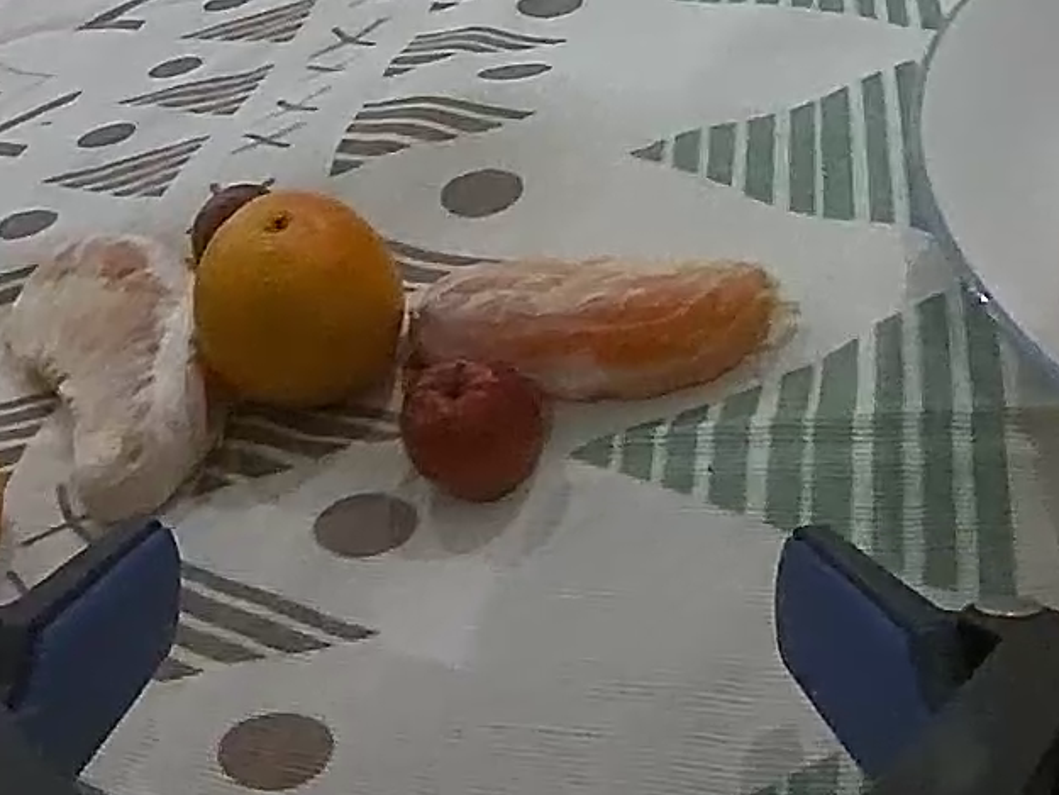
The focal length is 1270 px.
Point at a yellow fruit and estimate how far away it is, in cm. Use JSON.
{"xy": [290, 285], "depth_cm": 23.3}
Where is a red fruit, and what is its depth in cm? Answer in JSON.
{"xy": [470, 416], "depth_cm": 20.9}
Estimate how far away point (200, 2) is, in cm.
44.7
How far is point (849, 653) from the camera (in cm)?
10.5
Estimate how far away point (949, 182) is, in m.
0.194
